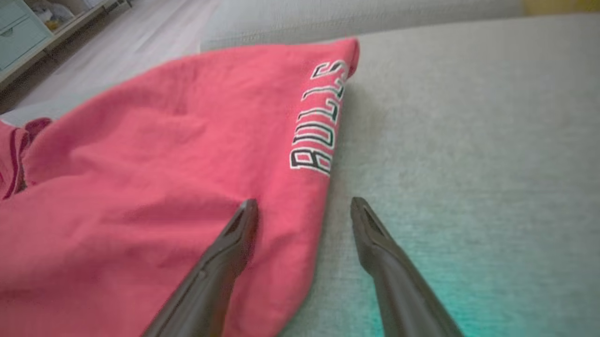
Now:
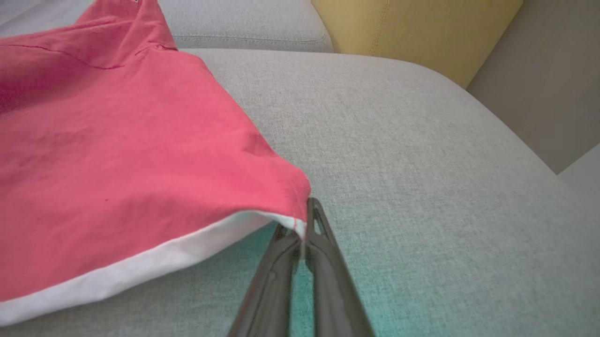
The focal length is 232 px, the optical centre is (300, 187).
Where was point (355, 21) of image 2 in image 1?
out of view
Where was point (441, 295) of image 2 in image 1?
out of view
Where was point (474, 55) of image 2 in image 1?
out of view
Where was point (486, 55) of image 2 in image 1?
out of view
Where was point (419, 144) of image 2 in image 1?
out of view
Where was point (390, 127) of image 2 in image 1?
out of view
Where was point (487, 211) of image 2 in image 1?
out of view
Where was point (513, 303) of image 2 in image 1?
out of view
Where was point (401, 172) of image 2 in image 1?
out of view
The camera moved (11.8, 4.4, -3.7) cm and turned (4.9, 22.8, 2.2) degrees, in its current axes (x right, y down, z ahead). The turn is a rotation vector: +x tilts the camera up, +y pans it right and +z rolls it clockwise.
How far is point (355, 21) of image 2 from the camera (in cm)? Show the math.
Same point in image 1: out of view, so can't triangulate
Estimated depth ≈ 47.3 cm
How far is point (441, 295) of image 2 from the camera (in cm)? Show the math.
Same point in image 1: out of view, so can't triangulate
Estimated depth ≈ 12.7 cm
